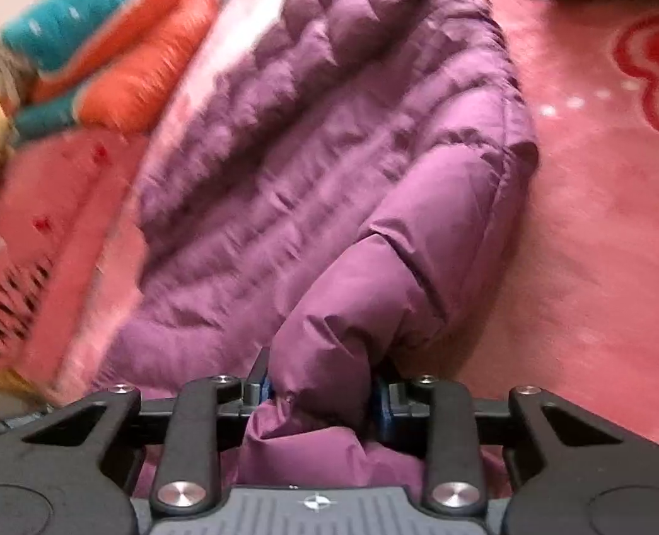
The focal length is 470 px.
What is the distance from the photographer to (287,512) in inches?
2.29

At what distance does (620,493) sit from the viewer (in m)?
0.05

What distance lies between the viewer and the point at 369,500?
0.200ft

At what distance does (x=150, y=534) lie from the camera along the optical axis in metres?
0.05

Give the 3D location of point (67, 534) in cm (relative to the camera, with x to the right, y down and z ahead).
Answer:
(-3.4, 3.4, 4.6)

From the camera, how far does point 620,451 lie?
0.06 meters

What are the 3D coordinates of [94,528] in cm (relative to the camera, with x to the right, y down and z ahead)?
(-3.1, 3.4, 4.9)

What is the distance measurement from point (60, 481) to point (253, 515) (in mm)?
30

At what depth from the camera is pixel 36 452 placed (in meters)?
0.06

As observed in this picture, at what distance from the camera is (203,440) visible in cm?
7.7

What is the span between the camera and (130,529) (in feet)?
0.17

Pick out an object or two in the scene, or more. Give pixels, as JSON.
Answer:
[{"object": "jacket", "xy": [347, 137]}]
